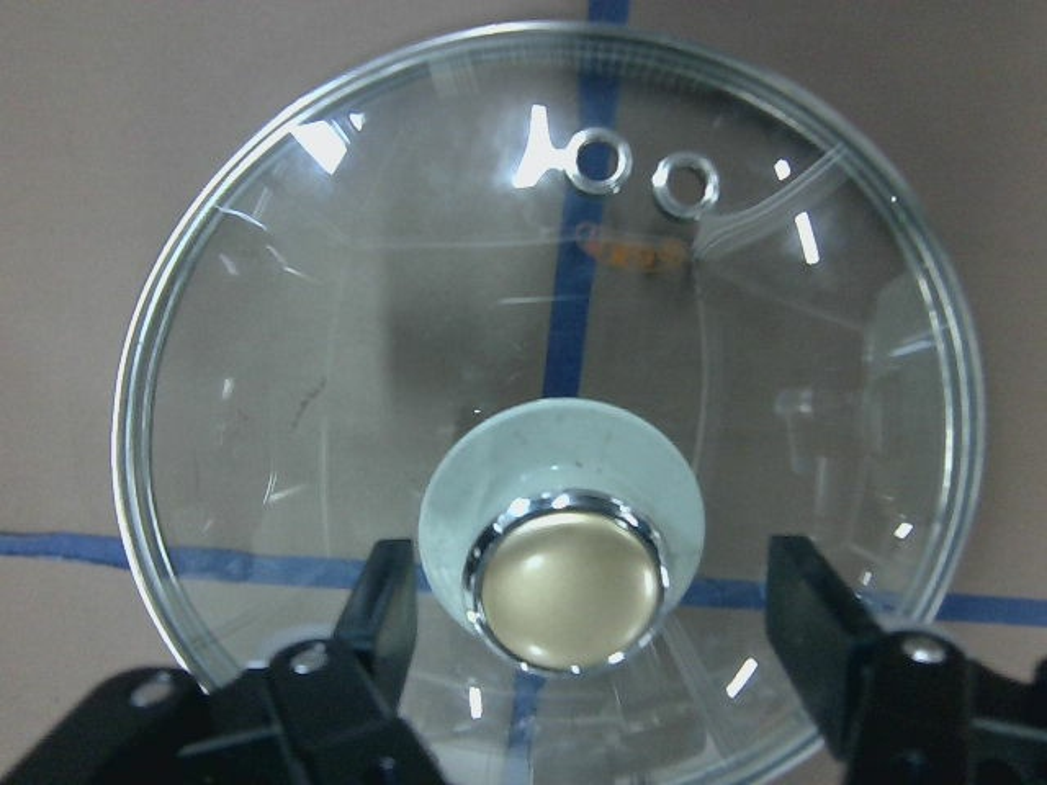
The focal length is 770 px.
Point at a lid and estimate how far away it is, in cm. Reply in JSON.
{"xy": [507, 216], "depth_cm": 19.8}
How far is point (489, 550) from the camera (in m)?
0.150
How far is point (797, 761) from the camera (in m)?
0.248
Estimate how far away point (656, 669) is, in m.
0.238
